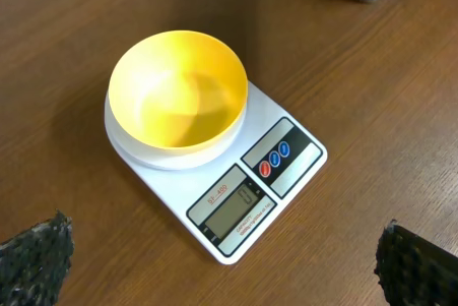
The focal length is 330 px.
Determine whether the pale yellow bowl is narrower than 12 in.

yes

What depth does the camera see the pale yellow bowl at? Report lengths in inches. Round it. Tell me briefly.

Around 13 in.

From where this photo was taken, how far away is the white scale? Report lengths in inches. Round it. Tell me briefly.

Somewhere near 12 in.

